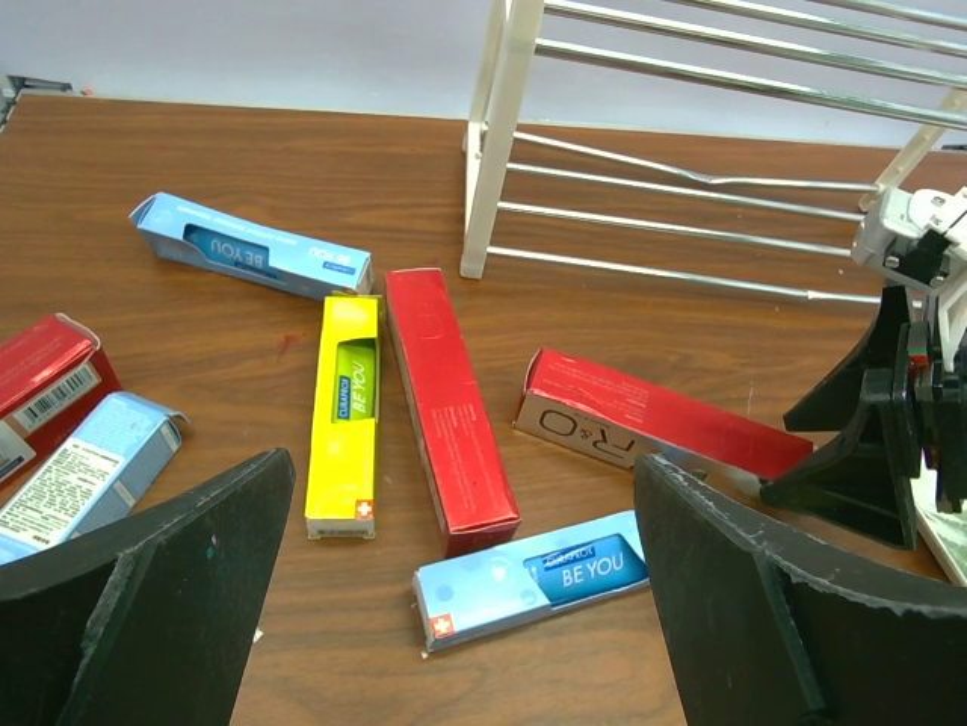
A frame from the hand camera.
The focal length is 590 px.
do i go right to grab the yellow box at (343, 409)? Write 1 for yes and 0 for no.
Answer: 0
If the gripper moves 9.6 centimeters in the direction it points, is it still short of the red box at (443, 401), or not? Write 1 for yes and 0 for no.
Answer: 1
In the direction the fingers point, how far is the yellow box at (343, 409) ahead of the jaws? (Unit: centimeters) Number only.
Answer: 14
